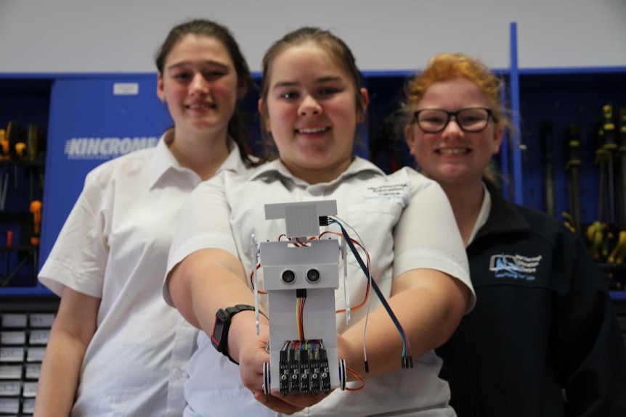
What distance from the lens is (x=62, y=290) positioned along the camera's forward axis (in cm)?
158

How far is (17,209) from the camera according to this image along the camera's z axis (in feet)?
8.82

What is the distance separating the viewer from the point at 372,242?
1074 millimetres

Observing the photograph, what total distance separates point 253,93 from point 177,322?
1.41m

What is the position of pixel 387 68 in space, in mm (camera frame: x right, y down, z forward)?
(457, -860, 3428)

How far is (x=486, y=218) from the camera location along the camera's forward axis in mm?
1710

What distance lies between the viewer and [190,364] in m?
1.14

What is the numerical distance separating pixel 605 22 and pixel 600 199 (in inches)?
55.6

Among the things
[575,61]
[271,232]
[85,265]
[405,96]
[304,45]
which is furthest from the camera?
[575,61]

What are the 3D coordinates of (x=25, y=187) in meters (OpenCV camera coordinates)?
(-1.38, -0.10, 2.69)

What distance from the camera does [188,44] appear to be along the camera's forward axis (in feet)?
5.51

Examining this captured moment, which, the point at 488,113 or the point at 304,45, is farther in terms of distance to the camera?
the point at 488,113

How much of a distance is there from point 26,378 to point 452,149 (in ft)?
6.10

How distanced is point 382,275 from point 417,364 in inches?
6.9

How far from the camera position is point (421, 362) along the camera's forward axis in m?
1.04

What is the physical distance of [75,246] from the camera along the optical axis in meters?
1.55

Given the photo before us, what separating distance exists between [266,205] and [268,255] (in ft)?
0.22

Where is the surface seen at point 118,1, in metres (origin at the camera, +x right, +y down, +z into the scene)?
(-1.24, -1.31, 3.54)

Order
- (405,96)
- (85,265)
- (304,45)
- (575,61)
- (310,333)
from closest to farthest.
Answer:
(310,333) → (304,45) → (85,265) → (405,96) → (575,61)

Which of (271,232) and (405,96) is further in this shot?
(405,96)

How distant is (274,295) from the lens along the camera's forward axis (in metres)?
0.75

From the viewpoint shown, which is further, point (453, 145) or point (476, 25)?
point (476, 25)

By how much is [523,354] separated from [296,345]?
973mm
